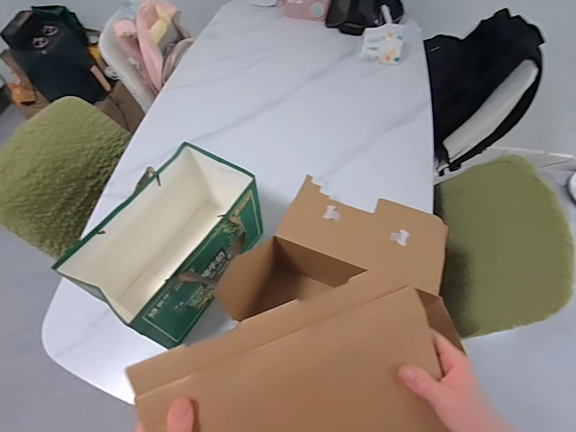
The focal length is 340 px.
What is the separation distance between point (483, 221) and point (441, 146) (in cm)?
40.0

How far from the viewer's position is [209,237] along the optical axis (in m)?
0.546

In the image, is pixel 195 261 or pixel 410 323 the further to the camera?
pixel 195 261

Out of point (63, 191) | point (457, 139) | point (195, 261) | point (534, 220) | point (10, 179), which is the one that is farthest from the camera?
point (457, 139)

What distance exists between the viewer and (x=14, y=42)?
1440 millimetres

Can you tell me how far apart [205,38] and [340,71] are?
47.5 cm

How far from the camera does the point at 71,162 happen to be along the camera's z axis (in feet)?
2.957

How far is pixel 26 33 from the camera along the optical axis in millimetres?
1457

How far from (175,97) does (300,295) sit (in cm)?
70.9

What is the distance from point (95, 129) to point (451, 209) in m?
0.998

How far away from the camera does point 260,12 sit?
1141 millimetres

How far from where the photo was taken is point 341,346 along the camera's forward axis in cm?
32.5

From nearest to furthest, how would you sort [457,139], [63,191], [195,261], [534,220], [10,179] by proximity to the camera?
[195,261], [534,220], [10,179], [63,191], [457,139]

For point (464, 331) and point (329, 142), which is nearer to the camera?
point (464, 331)

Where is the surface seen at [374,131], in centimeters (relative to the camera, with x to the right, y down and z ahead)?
(24.0, -23.4, 93.3)

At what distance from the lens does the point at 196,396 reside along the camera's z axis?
11.94 inches

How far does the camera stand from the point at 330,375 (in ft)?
1.059

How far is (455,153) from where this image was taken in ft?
3.676

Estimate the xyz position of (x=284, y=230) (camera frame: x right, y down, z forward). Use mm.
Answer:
(-7, 27, 606)

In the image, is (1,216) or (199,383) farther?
(1,216)

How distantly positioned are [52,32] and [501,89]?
1.817 meters

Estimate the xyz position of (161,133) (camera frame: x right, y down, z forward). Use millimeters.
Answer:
(-353, -230, 932)

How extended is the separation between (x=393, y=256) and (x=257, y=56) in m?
0.810
